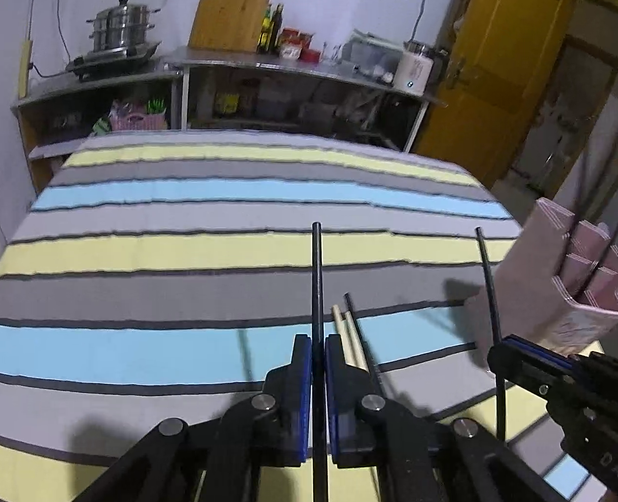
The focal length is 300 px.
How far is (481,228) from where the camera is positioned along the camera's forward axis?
41.5 centimetres

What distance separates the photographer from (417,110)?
1231mm

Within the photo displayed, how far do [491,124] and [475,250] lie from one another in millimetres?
1554

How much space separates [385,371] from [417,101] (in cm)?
137.4

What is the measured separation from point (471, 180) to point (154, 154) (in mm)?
590

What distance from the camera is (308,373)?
0.09 m

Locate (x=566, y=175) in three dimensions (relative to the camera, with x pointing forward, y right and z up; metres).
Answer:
(2.068, 2.522, 0.789)

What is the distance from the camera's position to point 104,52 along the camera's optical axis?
2.335 feet

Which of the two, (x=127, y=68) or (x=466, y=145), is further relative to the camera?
(x=466, y=145)

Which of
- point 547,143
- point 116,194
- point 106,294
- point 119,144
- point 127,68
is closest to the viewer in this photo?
point 106,294

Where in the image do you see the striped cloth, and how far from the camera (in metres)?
[177, 265], 0.244 metres

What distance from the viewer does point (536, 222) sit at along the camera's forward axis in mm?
199

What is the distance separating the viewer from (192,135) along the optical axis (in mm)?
432

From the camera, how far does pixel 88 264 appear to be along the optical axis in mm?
220

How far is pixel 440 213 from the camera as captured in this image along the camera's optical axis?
0.41 m

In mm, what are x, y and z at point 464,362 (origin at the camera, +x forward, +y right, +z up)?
(229, 138, -99)

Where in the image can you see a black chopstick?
(316, 275)

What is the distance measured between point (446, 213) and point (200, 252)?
1.143 feet

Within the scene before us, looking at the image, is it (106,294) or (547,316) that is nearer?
(547,316)
